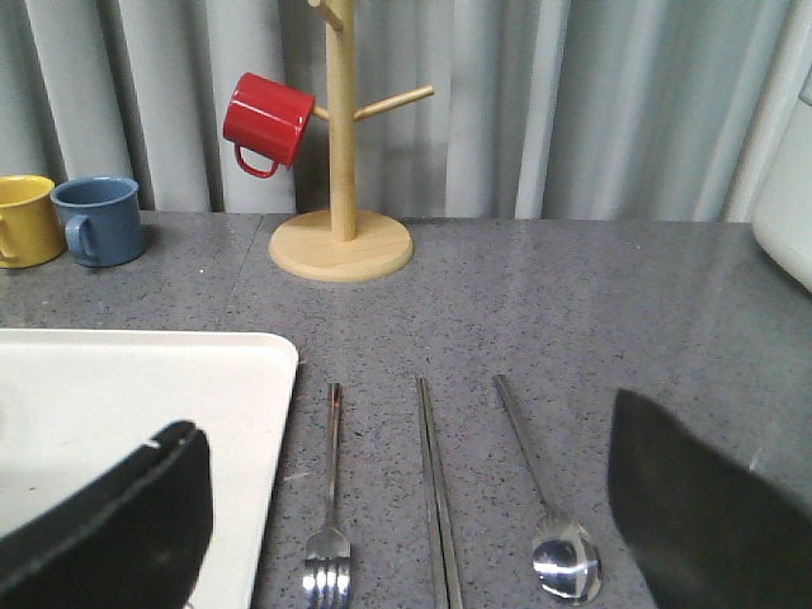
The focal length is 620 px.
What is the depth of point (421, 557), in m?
0.346
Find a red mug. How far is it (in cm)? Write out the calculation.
Position in the image: (268, 121)
Opposite edges: (226, 114), (299, 141)
Size in pixels = sqrt((299 - 226)^2 + (141 - 114)^2) = 78 px
Real size ≈ 7.1 cm
Distance from the camera = focal length * real size / size in pixels = 620 * 7.1 / 78 = 56.4 cm
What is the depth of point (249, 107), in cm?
56.5
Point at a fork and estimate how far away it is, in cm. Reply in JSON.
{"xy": [331, 509], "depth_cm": 36.9}
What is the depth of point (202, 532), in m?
0.111
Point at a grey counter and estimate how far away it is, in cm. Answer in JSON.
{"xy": [609, 319], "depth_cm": 55.7}
